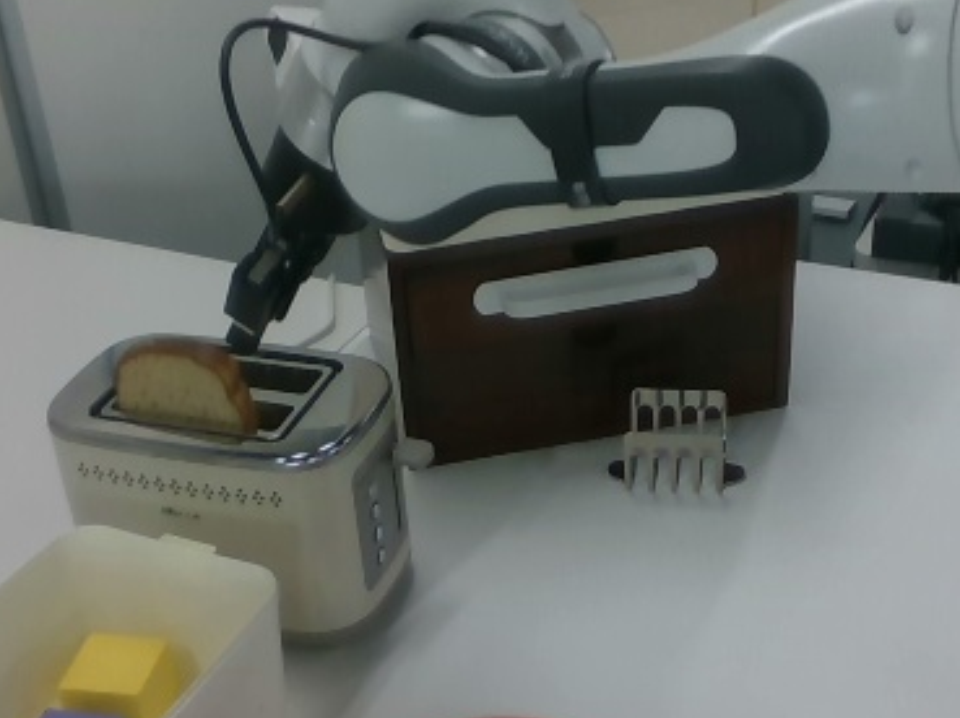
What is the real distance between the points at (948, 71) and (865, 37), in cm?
3.8
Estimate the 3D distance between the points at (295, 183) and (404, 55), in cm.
19.6
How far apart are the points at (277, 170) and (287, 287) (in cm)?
8.7
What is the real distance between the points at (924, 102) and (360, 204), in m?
0.277
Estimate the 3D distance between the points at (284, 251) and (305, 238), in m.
0.015
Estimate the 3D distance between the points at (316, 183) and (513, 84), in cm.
22.9
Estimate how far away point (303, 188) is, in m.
0.946
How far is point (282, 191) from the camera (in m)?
0.956
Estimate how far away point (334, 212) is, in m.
0.955
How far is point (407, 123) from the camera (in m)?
0.761
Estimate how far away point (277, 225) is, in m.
0.970
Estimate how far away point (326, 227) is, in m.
0.964
